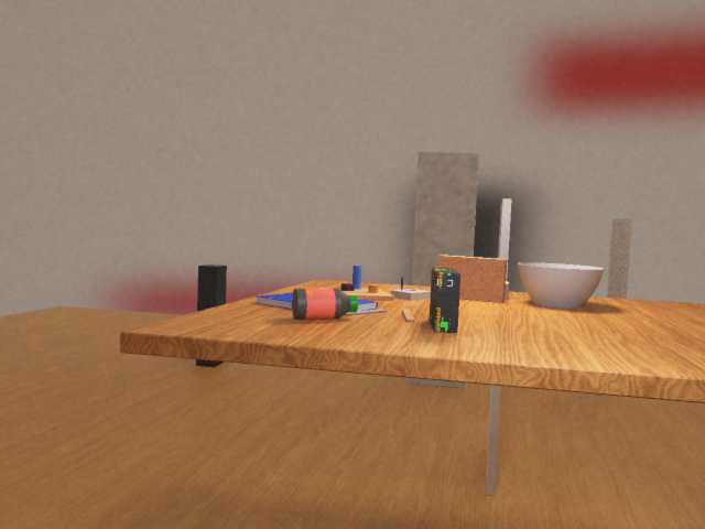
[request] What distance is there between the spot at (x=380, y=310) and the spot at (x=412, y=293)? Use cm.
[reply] 20.9
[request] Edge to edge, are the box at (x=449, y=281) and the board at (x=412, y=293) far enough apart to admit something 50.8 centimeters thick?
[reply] no
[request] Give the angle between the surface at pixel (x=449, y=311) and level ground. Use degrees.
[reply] 90
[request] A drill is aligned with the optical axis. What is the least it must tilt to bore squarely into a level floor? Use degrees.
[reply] 86
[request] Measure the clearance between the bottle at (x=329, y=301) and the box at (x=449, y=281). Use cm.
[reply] 12.7
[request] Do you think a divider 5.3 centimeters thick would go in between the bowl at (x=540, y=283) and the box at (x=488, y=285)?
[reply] no
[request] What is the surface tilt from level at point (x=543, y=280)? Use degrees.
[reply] 70
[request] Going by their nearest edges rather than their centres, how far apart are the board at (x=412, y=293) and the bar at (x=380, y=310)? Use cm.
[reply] 19.0
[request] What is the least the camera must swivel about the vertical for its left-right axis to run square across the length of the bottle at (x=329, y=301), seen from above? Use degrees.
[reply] 73
